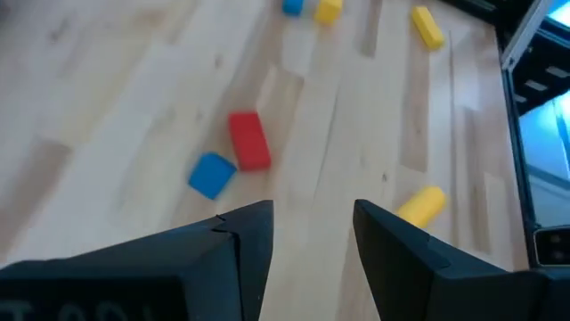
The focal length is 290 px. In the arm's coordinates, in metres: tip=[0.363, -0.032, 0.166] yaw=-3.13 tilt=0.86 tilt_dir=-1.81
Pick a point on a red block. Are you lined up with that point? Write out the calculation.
Red block: at (246, 129)
Going straight down, the gripper lands at: (246, 269)
Error right in the picture ~ -0.012 m
Error up in the picture ~ 0.131 m
Picture right, in the arm's axes = (cos(yaw), sin(yaw)) = (cos(-3.13), sin(-3.13)) = (-1.000, -0.012)
Picture up, in the arm's axes = (-sin(yaw), cos(yaw)) = (0.012, -1.000)
Move = error right * picture right + error up * picture up = -0.012 * (-1.000, -0.012) + 0.131 * (0.012, -1.000) = (0.014, -0.131) m
Target = tip + move = (0.363, -0.032) + (0.014, -0.131) = (0.377, -0.163) m
Distance to move = sqrt(0.014**2 + (-0.131)**2) = 0.132 m
Lined up (within 0.02 m)? 0.132 >= 0.02, so no
